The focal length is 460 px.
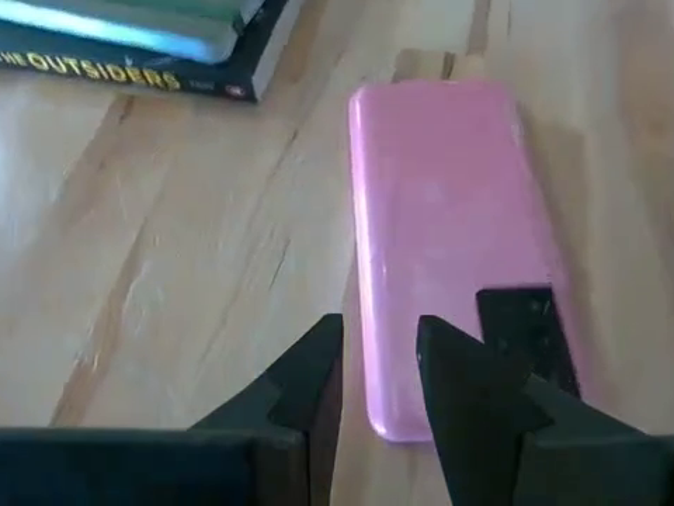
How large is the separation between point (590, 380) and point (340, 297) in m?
0.09

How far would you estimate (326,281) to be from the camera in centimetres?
17.4

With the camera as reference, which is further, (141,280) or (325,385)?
(141,280)

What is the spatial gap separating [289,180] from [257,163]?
1.8 cm

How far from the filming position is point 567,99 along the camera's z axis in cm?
21.6

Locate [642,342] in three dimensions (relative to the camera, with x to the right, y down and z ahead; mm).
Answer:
(108, 32, 160)

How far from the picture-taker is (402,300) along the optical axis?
0.509 feet

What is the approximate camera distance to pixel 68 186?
0.20 m

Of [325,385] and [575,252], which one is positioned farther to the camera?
[575,252]

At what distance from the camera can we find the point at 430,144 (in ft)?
0.61

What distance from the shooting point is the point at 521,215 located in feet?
0.56

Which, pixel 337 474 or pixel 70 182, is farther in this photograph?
pixel 70 182

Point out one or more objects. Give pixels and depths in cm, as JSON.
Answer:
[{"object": "book", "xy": [94, 63], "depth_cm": 22.0}]

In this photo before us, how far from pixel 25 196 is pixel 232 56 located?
111mm

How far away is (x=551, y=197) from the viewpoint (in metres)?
0.19

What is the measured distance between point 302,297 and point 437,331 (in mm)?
83

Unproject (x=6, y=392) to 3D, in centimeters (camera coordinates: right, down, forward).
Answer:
(-11.5, 4.9, 15.6)

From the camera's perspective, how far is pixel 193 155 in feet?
0.67
